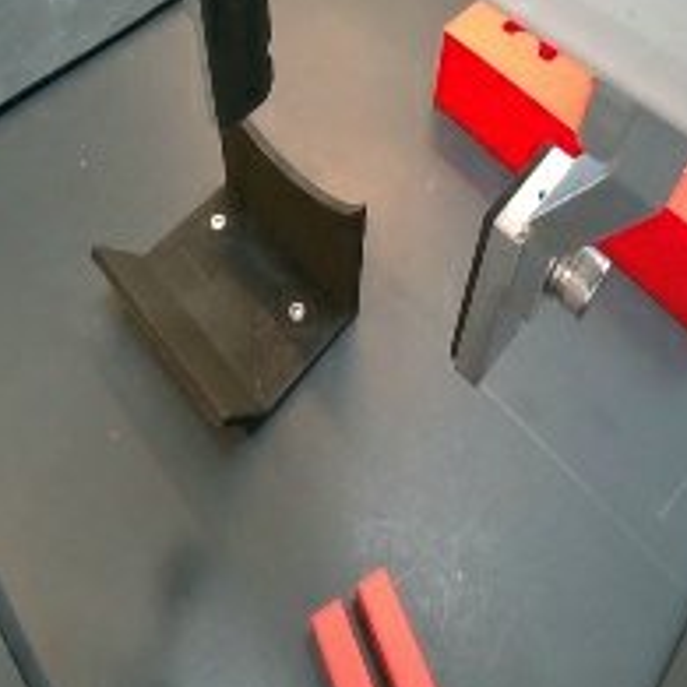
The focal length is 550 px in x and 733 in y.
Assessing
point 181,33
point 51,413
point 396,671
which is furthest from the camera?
point 181,33

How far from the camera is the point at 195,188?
383 millimetres

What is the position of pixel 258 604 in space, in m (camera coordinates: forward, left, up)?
(0.274, 0.042, -0.097)

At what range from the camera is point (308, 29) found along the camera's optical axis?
461 millimetres

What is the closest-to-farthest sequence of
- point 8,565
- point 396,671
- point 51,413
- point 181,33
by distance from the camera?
point 396,671, point 8,565, point 51,413, point 181,33

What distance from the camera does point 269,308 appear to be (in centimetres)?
33.6

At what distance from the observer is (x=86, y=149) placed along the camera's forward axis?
0.395 meters

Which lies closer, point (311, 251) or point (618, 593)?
point (618, 593)

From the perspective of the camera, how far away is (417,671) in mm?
251

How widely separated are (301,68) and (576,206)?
0.381m

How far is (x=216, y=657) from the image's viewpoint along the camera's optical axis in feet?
0.864

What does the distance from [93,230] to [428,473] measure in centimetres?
25.0

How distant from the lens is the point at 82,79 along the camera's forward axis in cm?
42.6

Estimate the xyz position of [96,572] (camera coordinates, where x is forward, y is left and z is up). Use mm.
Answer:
(276, 125, -87)

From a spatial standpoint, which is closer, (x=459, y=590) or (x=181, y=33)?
(x=459, y=590)

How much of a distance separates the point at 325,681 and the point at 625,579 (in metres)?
0.156

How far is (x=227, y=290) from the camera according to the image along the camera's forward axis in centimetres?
34.0

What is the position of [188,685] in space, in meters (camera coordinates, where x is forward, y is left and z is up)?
(0.258, 0.073, -0.120)

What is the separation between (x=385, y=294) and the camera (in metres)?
0.353

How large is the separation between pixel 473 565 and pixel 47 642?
21.2cm

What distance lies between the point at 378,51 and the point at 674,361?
28.1 cm

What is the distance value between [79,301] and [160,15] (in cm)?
23.0
